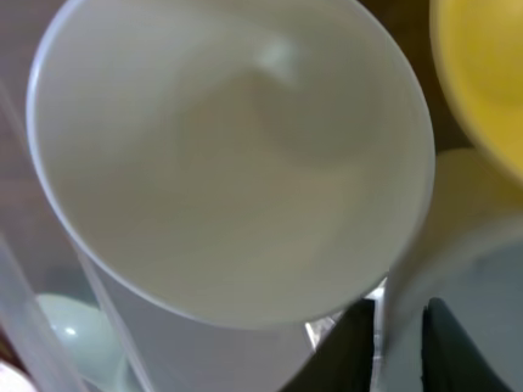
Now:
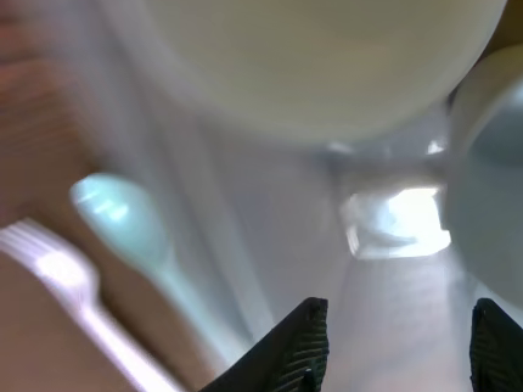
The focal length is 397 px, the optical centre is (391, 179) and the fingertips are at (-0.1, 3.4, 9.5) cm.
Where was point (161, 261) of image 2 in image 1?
[112, 375]
